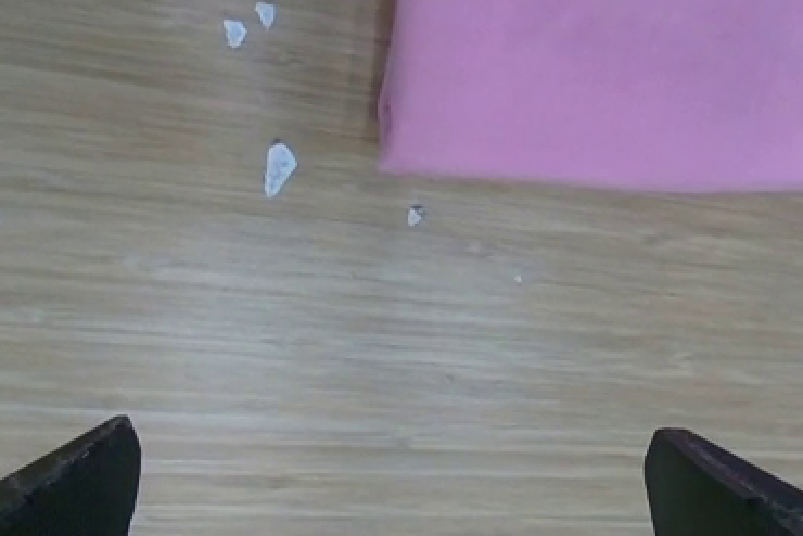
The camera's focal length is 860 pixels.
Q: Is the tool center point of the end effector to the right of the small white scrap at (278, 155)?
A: yes
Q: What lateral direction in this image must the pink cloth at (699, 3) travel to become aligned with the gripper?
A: left
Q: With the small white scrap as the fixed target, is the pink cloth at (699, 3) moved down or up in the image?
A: down
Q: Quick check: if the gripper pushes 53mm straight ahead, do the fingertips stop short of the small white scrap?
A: yes
